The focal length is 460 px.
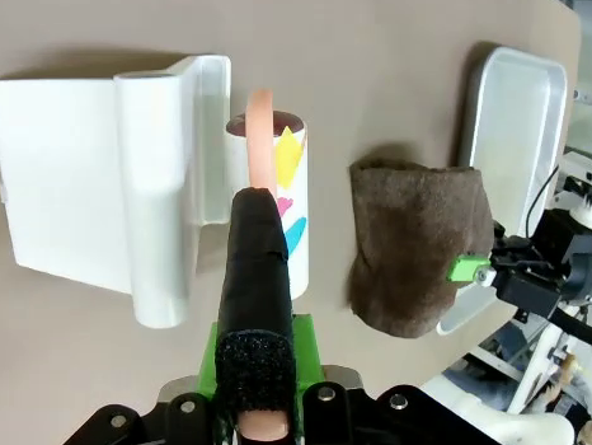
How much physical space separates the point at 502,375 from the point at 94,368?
2.423 metres

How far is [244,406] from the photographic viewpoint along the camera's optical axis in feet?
0.359

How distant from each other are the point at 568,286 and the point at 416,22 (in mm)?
273

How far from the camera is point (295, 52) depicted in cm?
30.4

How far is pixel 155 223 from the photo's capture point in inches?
6.91

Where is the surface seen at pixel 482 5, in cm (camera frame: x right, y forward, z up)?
(20.7, 43.8, 23.6)

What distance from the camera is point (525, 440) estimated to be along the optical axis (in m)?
0.734

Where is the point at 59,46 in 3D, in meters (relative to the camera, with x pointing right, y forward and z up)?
(-0.121, 0.203, 0.092)

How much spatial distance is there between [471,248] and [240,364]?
0.319 metres

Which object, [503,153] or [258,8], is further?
[503,153]

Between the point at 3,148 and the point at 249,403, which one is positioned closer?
the point at 249,403

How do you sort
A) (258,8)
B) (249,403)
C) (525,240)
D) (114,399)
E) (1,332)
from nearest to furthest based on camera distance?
(249,403) < (1,332) < (258,8) < (114,399) < (525,240)

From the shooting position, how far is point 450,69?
1.418ft

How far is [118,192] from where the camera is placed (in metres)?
0.185

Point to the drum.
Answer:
(287, 209)

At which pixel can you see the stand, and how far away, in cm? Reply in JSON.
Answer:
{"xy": [89, 201], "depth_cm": 19.3}

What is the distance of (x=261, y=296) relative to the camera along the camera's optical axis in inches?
4.88

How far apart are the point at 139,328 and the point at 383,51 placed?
0.288m

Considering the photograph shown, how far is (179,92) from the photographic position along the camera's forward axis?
6.39 inches
